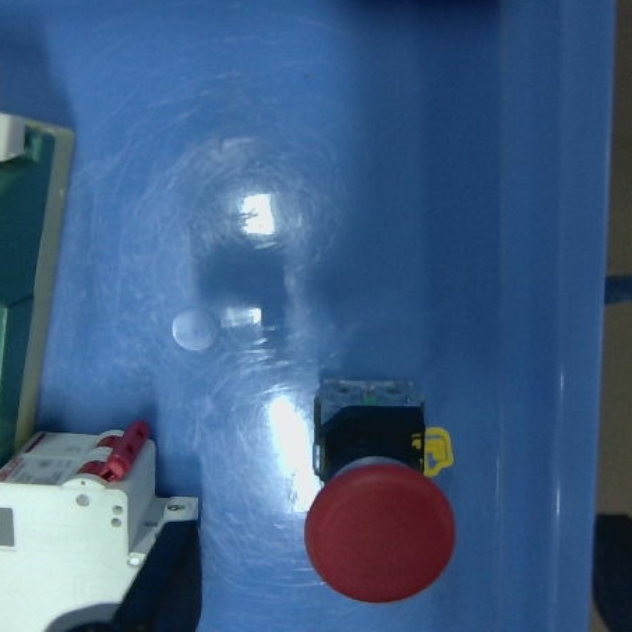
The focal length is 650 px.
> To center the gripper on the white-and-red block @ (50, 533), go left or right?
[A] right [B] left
[B] left
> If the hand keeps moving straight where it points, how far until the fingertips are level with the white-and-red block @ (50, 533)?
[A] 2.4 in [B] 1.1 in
[B] 1.1 in
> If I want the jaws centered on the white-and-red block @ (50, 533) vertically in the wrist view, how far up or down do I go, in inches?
Down 0.6 in.
